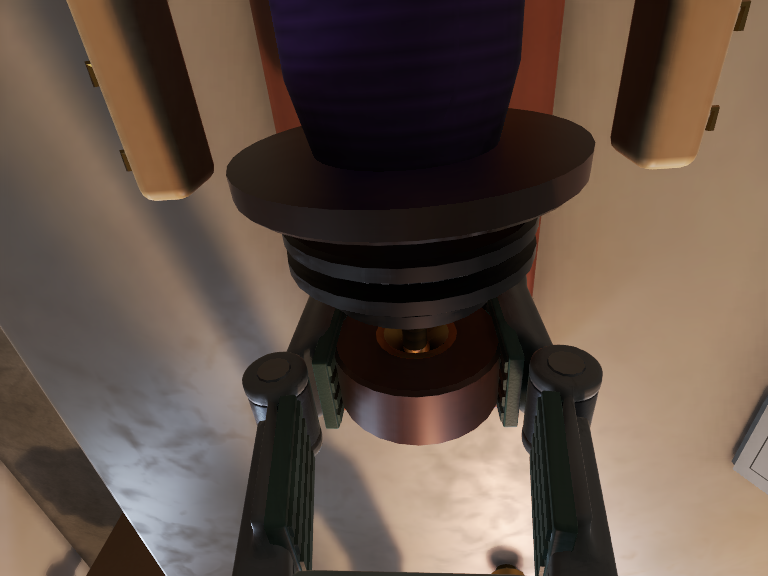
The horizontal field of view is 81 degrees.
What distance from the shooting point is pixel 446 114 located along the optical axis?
0.071 meters

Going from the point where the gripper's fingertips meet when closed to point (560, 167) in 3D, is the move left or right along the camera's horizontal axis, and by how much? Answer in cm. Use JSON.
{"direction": "right", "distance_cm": 1.8}

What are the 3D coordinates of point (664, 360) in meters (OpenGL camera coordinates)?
(0.148, -0.038, -0.237)

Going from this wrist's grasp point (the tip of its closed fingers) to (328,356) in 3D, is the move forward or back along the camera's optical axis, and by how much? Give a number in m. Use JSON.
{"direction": "back", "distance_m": 0.026}

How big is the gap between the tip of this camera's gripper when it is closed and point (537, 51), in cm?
9.7

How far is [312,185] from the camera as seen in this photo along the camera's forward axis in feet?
0.243

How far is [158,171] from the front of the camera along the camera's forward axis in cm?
8.9

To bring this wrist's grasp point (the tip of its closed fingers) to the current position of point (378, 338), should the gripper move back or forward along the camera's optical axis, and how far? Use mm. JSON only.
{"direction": "back", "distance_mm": 20}

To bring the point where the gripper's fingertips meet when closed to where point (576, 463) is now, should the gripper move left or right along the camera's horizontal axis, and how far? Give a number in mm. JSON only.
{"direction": "right", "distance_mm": 23}

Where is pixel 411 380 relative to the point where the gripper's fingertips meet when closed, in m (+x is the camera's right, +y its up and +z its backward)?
(-0.004, -0.010, 0.034)

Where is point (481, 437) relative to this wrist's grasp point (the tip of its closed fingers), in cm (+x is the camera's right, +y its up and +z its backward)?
(5.0, -8.1, -14.2)

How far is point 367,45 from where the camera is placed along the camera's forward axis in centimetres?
6.4

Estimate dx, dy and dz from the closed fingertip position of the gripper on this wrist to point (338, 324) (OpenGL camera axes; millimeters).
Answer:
(-22, 1, 14)

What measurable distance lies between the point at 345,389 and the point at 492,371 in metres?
0.036

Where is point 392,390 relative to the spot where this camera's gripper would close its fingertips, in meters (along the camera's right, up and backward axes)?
(-0.008, -0.012, 0.035)

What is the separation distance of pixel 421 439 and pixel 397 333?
1.12 inches

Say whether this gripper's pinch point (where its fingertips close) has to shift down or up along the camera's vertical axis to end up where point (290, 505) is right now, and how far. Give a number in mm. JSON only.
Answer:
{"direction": "down", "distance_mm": 27}

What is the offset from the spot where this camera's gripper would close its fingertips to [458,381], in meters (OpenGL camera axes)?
(0.007, -0.010, 0.035)

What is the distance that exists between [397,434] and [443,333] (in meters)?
0.028

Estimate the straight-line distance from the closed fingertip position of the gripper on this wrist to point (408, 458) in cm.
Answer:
18.6
